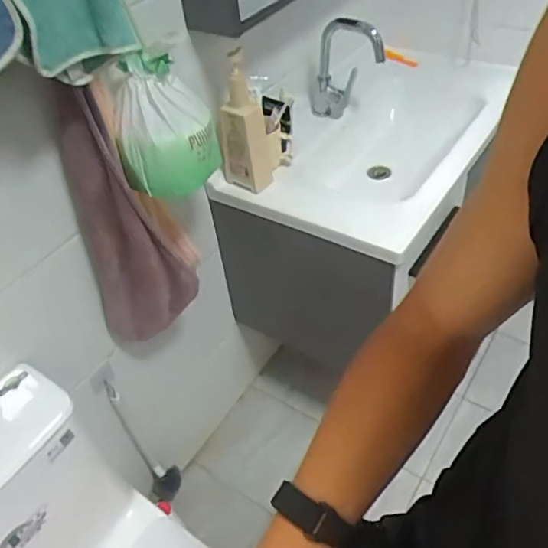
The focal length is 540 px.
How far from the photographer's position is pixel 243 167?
114.3cm

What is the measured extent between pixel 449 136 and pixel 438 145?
0.170 ft

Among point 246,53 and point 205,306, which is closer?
point 246,53

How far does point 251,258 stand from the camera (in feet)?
4.655

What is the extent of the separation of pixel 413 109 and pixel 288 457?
3.531ft

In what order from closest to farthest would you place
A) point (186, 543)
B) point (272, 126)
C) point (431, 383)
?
point (431, 383) → point (186, 543) → point (272, 126)

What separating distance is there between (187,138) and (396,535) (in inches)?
27.01

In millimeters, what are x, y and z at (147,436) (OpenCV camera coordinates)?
(-368, 472, 1579)

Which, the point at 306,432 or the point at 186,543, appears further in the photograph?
the point at 306,432

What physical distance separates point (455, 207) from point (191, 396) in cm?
91.8

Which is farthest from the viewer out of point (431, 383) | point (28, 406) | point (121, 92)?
point (28, 406)

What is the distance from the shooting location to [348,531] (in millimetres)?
408

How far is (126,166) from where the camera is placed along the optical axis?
923mm

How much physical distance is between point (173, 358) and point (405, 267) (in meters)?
0.702

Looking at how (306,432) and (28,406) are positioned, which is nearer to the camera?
(28,406)

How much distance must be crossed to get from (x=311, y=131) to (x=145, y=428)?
0.949 meters

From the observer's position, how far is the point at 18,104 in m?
0.727

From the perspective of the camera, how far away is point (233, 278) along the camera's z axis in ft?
4.770

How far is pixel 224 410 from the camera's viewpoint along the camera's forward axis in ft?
5.652

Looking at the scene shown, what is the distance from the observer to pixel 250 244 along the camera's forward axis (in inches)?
54.15

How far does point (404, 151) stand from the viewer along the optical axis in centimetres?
157.3

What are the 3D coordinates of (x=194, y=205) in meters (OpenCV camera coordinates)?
(-0.173, -0.149, 1.186)

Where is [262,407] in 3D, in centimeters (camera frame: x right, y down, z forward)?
(-3.4, 41.0, 166.7)
